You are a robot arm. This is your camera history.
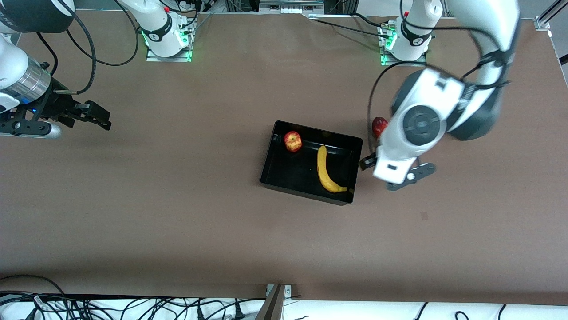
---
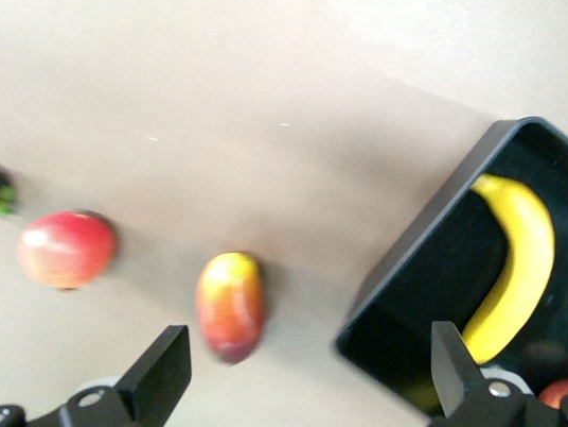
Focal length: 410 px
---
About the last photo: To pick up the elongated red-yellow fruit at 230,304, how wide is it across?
3 in
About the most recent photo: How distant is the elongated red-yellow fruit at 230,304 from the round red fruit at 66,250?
7 in
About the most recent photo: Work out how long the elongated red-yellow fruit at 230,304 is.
5 in
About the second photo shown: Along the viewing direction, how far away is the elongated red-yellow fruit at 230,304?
16 in
